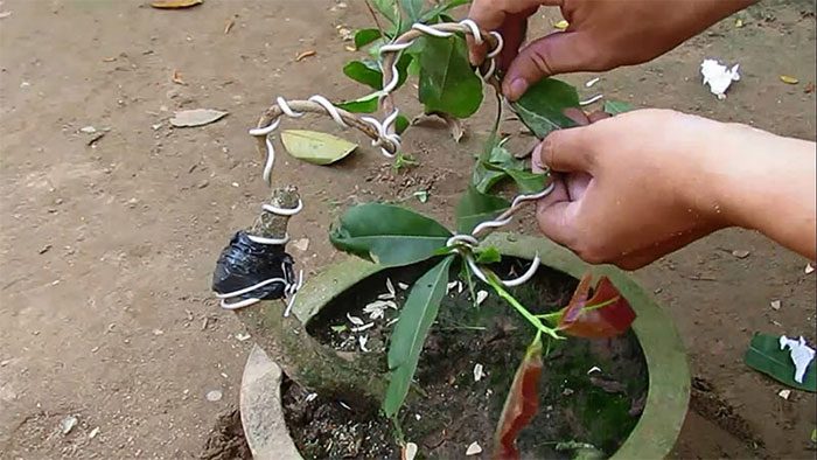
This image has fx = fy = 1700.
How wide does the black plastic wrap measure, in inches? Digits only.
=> 1.9
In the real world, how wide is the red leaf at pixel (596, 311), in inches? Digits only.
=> 1.6
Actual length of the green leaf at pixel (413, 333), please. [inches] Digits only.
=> 4.2
